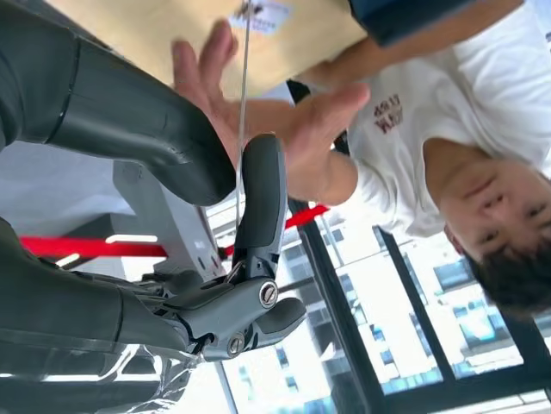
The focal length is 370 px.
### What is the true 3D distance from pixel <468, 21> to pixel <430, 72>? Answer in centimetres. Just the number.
16.7

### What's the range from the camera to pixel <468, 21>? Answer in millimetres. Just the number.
581

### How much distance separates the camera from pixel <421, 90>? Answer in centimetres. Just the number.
76.1

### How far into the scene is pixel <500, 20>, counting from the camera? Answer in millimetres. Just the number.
567

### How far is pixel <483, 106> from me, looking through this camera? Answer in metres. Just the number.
0.665

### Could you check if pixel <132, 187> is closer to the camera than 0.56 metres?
no

